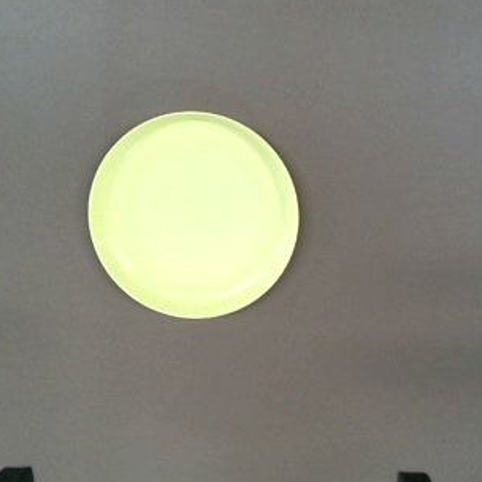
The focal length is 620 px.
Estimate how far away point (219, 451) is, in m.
0.611
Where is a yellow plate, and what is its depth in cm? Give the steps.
Position in the image: (192, 197)
Edge pixels: (89, 214), (298, 214)
Apparent span = 298 - 89 = 209 px
True span ≈ 18.6 cm
Depth = focal length * true span / apparent span = 620 * 18.6 / 209 = 55.2 cm
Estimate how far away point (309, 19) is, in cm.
51.7
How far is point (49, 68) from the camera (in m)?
0.525
